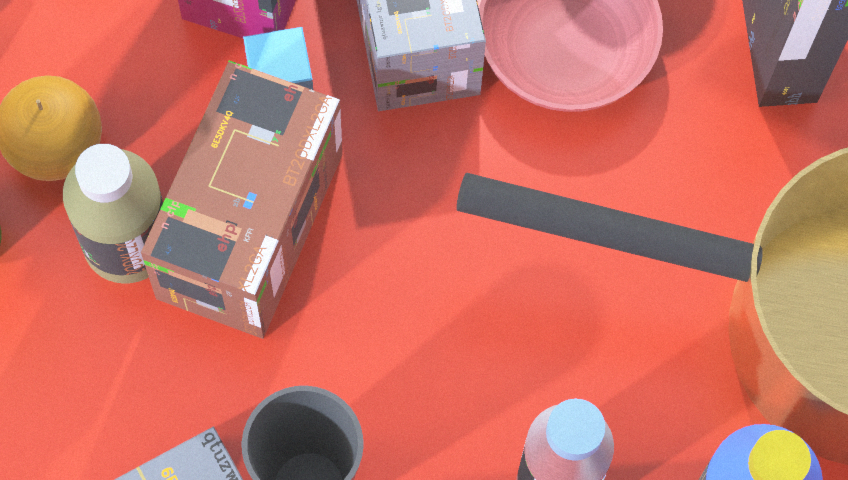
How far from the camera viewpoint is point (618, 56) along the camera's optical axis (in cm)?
126.9

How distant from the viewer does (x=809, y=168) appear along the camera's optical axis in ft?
3.764

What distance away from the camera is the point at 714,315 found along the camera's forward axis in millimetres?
1216

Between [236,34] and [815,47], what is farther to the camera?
[236,34]

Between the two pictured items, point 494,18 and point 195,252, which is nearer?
point 195,252

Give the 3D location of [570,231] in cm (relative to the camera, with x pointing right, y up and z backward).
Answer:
(8.1, 0.5, -111.7)

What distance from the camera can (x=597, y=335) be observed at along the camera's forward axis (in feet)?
3.971

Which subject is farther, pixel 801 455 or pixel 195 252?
pixel 195 252

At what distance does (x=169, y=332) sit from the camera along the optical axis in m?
1.206

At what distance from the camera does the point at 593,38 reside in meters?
1.274

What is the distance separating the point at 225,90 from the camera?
3.840 ft

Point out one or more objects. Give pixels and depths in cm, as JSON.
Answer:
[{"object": "bottle", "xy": [112, 210], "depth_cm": 113.1}, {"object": "box", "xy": [244, 199], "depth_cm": 114.7}]

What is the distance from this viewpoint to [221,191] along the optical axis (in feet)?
3.768

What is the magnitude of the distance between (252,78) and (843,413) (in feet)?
1.262

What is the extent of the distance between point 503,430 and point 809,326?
7.67 inches

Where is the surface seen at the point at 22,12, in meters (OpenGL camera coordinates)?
(-0.254, 0.144, -1.278)

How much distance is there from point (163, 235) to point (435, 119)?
207 millimetres

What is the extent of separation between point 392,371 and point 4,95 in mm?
300
